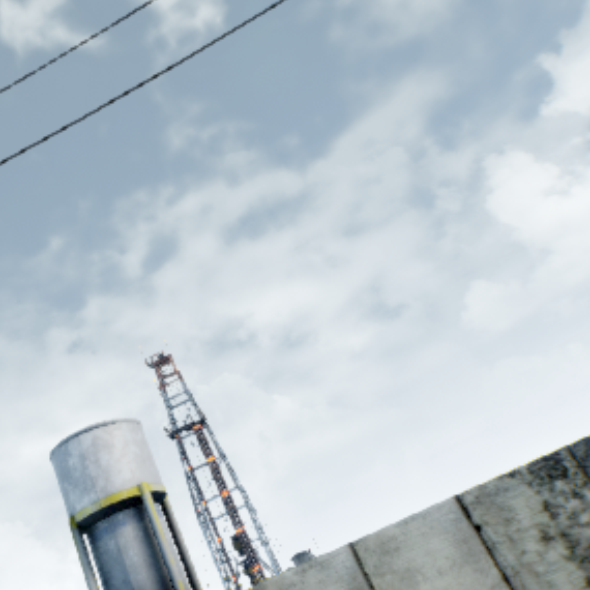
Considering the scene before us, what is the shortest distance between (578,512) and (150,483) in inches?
840

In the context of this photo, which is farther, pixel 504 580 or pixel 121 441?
pixel 121 441

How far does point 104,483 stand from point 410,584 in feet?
67.1

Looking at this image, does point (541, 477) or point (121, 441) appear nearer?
point (541, 477)

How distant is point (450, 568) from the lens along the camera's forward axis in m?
7.19

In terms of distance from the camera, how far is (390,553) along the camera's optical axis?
728 centimetres

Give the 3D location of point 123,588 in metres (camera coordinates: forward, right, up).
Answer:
(24.01, -6.62, -11.06)

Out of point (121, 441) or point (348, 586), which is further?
point (121, 441)

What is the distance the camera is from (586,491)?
739cm

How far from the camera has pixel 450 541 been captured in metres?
7.29

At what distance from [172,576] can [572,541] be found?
20.1m

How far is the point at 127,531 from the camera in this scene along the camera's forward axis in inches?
977

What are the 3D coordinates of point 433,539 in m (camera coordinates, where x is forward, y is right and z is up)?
(7.31, 1.33, -2.55)

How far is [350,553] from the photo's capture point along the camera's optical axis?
24.0ft

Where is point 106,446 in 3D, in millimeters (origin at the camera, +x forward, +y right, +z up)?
(25793, -7812, -6160)

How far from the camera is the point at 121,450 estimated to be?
85.2ft

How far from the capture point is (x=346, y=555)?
23.9ft

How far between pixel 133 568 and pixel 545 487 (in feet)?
67.9

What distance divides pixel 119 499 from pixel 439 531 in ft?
66.4

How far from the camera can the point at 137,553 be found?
2450cm

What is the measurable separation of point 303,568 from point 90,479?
66.2 ft
